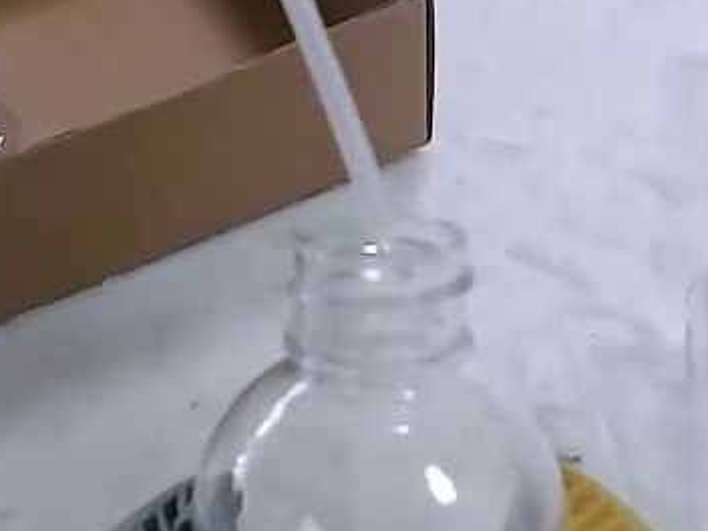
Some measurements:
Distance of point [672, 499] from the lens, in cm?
Roughly 20.0cm.
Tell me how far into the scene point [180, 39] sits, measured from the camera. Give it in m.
Roughly 0.313m.
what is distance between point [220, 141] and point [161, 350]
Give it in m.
Roughly 0.057m.
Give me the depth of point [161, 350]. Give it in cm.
Roughly 23.6cm.
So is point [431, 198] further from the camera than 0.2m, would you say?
Yes.
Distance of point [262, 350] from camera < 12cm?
No.
